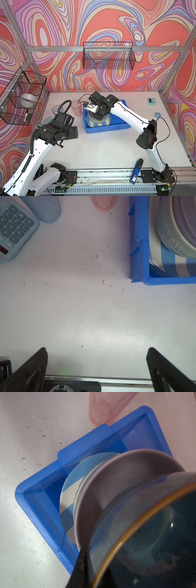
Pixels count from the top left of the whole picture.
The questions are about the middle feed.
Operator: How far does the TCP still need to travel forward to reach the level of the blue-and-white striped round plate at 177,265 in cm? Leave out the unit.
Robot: 19.1
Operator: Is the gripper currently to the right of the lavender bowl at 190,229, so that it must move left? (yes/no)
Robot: no
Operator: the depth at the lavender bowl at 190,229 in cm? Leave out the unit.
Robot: 16.2
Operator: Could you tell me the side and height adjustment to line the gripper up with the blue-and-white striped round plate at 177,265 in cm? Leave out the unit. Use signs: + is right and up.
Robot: [+18.9, +2.5]
